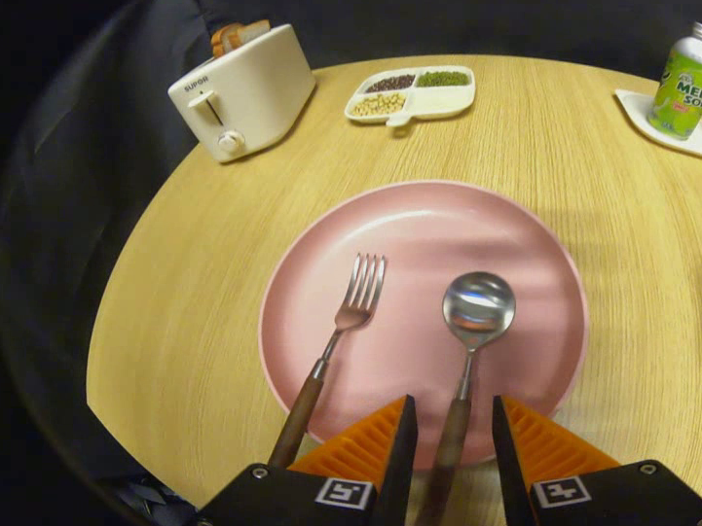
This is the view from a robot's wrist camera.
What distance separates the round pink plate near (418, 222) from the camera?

0.240 m

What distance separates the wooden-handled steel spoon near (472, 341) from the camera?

0.175 m

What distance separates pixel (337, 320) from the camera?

0.218 m

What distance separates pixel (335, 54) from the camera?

0.639 m

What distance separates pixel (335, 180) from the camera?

0.316 m

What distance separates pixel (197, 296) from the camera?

0.303 m

